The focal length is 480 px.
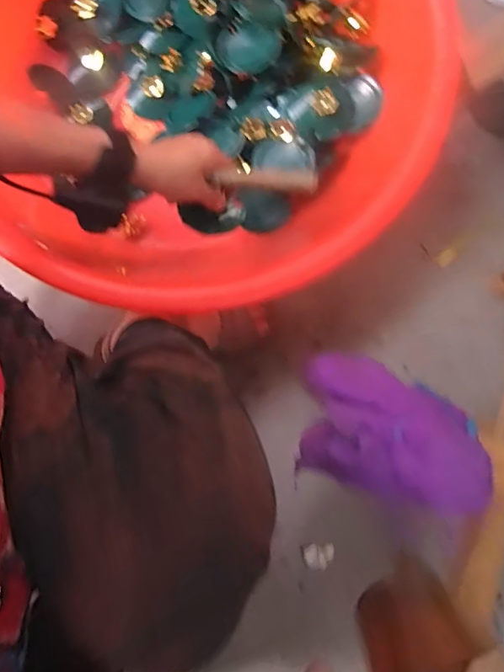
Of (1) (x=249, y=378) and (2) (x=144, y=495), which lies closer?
(2) (x=144, y=495)

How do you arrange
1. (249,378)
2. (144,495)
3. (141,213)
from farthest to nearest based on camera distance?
(249,378) > (141,213) > (144,495)

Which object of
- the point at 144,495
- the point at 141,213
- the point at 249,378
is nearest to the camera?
the point at 144,495

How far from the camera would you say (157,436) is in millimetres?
261

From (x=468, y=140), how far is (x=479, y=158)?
2.9cm

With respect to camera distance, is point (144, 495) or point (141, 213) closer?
point (144, 495)

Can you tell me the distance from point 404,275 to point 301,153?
0.212m

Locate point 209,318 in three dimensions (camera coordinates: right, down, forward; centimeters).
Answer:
(-5.8, -3.4, 63.8)

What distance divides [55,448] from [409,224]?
0.564 meters

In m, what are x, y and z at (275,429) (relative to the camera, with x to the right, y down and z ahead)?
(0.020, 0.094, 0.684)

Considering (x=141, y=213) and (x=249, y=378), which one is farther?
(x=249, y=378)

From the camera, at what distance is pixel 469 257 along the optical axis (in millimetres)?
682

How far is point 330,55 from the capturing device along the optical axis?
532 millimetres

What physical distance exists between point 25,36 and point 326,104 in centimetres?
41.1

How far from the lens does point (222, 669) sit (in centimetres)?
69.9

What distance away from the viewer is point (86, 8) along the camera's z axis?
495 mm

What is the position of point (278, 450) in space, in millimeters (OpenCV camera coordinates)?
(23, 119, 686)

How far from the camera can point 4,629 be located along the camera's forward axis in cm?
31.6

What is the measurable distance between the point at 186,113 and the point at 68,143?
28.4 cm

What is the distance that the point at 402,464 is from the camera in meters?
0.378

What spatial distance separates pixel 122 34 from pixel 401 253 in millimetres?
484

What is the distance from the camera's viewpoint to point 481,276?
0.680 metres

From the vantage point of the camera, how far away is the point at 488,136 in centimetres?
68.3
